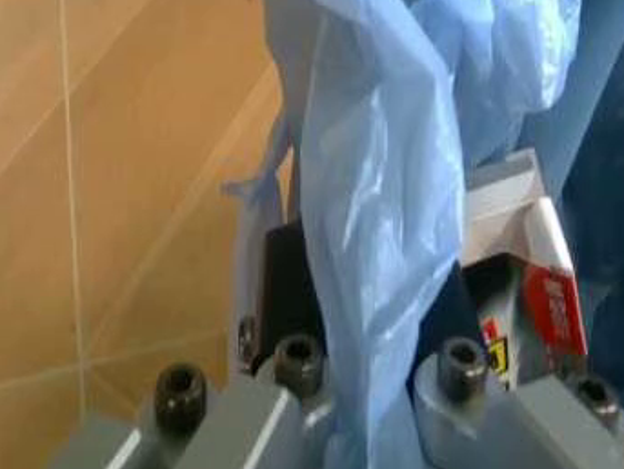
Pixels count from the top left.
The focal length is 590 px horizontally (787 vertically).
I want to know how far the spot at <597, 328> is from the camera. 25.3 cm
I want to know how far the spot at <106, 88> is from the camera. 55.1 cm
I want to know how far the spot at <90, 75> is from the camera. 55.3 cm
